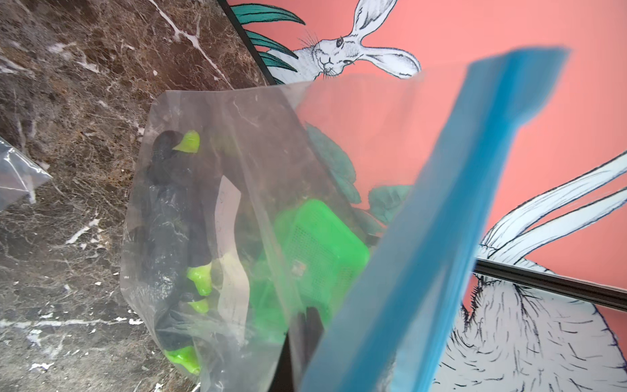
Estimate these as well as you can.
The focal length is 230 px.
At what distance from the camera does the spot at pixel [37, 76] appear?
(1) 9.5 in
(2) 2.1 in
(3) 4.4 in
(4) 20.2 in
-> (1) 9.5 in
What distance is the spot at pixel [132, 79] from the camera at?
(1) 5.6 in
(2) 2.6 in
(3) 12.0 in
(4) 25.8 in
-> (3) 12.0 in
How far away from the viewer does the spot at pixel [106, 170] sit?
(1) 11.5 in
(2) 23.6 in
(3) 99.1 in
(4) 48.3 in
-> (1) 11.5 in
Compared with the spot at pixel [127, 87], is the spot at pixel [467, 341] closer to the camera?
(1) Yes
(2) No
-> (2) No
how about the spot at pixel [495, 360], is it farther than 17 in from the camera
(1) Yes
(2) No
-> (1) Yes
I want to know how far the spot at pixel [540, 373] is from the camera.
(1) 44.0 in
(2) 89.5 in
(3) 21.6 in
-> (3) 21.6 in
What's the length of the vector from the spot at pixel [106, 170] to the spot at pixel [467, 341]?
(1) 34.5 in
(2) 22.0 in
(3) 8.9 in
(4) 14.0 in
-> (1) 34.5 in
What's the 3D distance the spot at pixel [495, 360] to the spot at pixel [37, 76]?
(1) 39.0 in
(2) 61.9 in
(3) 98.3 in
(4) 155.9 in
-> (1) 39.0 in
